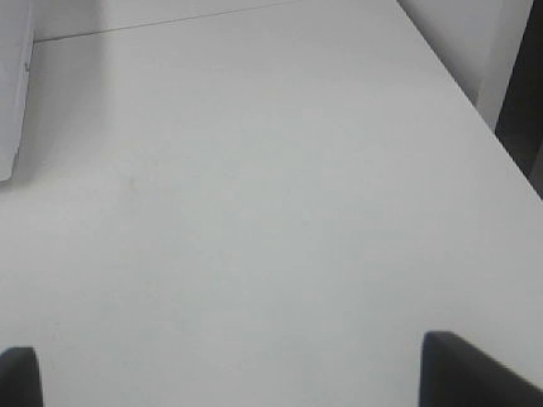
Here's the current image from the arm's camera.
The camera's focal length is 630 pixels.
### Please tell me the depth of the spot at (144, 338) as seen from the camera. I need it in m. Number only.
0.412

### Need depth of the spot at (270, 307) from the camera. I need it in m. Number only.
0.428

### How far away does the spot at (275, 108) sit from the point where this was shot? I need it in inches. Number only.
23.0

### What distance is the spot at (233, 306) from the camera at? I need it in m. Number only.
0.429

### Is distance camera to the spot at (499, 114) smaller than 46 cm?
no

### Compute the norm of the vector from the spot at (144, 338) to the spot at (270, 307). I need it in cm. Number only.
8.6

